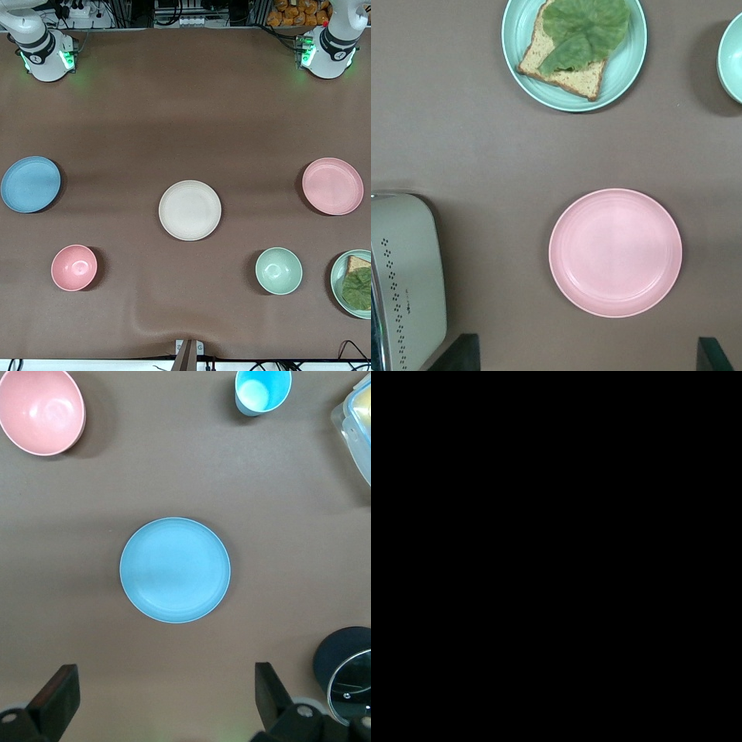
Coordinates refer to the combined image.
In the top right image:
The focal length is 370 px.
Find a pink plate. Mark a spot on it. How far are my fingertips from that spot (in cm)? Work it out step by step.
Where the fingertips would meet: pixel (589, 356), depth ≈ 16.4 cm
Pink plate: pixel (615, 252), depth ≈ 56.9 cm
Ahead = object depth − fingertip depth = 56.9 − 16.4 = 40.5 cm
Right of the fingertips ≈ 1.5 cm
Down from the fingertips ≈ -0.8 cm
Straight-line distance = √(ahead² + right² + down²) = √(40.5² + 1.5² + (-0.8)²) = 40.5 cm
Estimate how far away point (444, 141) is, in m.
0.541
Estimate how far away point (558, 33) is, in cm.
49.8
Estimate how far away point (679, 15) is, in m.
0.523
